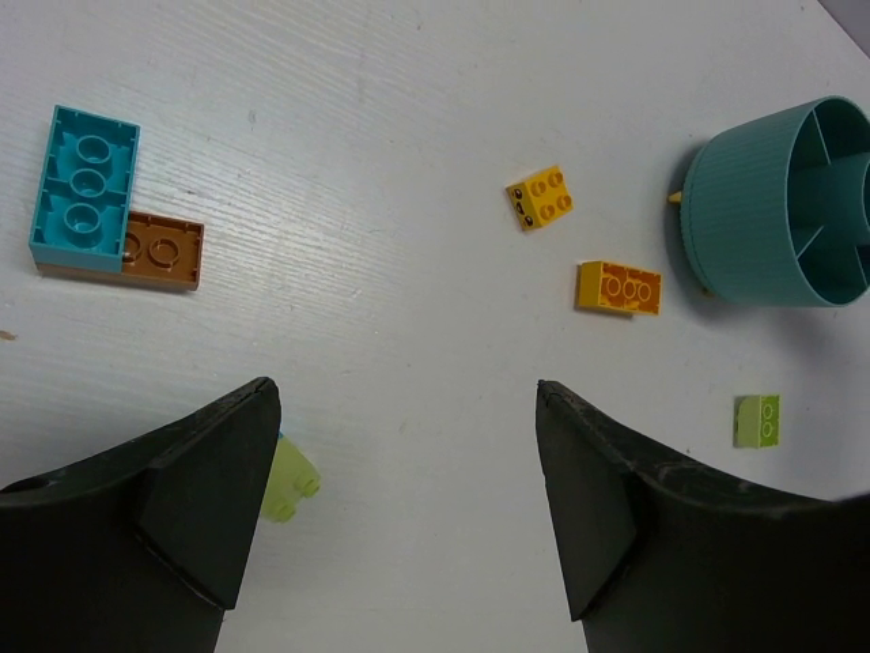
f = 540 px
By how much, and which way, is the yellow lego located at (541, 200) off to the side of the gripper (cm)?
7.9 cm right
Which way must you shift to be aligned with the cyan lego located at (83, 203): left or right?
left
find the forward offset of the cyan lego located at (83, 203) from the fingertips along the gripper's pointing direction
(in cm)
9.2 cm
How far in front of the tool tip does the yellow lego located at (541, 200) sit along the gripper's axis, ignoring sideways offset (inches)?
7.9 in
